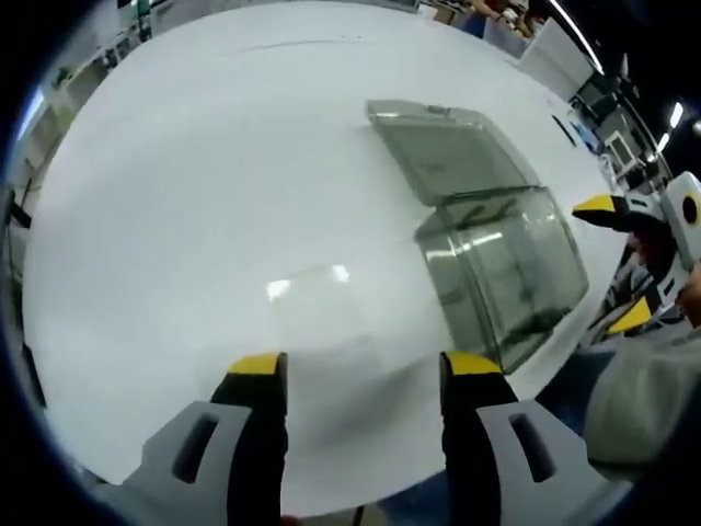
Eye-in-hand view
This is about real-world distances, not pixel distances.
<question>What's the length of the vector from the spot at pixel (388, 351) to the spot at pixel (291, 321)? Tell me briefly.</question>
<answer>2.6 inches or so.</answer>
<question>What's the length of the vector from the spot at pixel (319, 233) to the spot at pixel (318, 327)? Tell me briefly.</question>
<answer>2.5 inches or so.</answer>
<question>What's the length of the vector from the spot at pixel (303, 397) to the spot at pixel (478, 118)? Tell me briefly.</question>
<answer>12.8 inches or so.</answer>
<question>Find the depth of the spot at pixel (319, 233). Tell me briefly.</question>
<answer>Roughly 6.3 inches.</answer>
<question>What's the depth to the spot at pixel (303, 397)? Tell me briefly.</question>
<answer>Looks like 4.8 inches.</answer>
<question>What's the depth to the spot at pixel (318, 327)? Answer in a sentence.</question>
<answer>I'd say 5.5 inches.</answer>
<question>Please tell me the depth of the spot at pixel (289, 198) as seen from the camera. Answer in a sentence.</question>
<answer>It's about 6.5 inches away.</answer>
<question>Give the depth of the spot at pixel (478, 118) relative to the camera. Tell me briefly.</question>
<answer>Somewhere near 8.7 inches.</answer>
